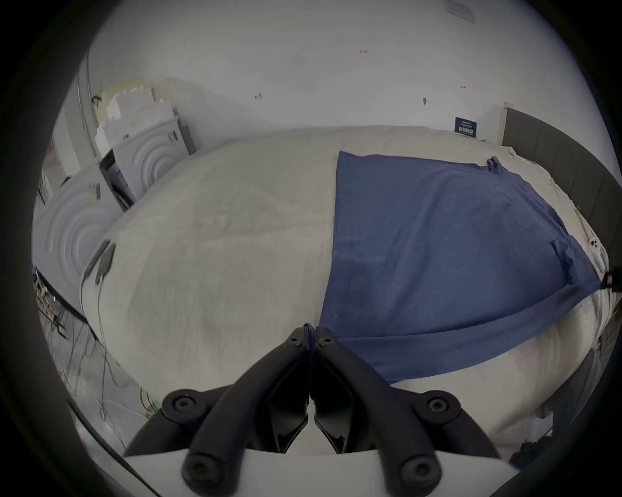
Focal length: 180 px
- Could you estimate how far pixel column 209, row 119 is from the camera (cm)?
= 93.9
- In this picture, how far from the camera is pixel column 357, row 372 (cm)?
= 6.3
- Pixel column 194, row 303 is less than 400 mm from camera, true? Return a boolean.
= true
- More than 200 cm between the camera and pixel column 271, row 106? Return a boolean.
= false
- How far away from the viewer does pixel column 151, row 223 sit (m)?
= 0.378
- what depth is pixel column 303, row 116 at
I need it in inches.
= 35.8
